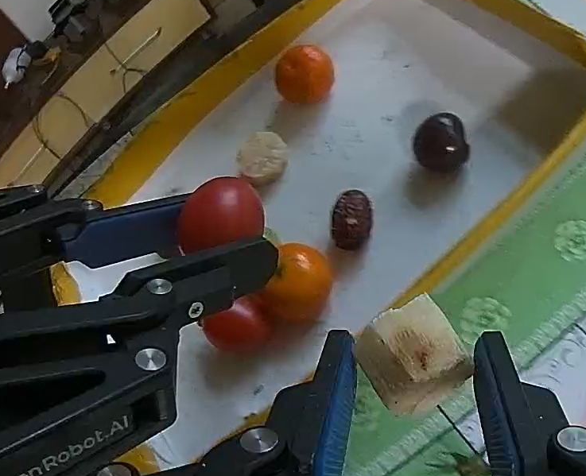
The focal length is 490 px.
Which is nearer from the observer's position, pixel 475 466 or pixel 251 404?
pixel 475 466

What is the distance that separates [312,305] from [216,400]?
75mm

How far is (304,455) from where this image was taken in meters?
0.079

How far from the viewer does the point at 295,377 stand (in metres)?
0.229

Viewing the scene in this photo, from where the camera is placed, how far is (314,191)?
0.268 metres

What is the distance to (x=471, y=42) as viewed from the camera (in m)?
0.259

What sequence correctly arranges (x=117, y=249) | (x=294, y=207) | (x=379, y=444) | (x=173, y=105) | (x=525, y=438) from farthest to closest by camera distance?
(x=173, y=105), (x=294, y=207), (x=379, y=444), (x=117, y=249), (x=525, y=438)

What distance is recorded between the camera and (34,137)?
5.244 ft

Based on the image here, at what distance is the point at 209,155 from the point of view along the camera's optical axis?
0.312 m

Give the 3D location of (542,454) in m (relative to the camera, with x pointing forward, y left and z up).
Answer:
(0.070, -0.041, -0.038)

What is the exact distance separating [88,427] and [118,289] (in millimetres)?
50

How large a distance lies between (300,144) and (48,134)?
1.652 m

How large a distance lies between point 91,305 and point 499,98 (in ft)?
0.730

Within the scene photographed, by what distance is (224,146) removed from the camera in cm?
30.9

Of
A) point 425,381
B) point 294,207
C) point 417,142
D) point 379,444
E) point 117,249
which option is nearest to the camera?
point 425,381

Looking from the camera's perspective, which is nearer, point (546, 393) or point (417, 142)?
point (546, 393)

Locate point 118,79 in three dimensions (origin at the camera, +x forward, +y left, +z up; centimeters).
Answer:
(164.2, 65.5, 55.3)

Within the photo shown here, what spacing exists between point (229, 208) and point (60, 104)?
1.705 meters

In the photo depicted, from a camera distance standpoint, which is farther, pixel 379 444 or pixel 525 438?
pixel 379 444

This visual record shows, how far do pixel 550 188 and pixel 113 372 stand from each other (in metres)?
0.198

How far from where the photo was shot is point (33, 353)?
104 millimetres

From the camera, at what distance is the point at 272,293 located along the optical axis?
0.222 metres

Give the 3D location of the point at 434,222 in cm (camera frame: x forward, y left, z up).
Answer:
(23.0, -6.8, 0.8)
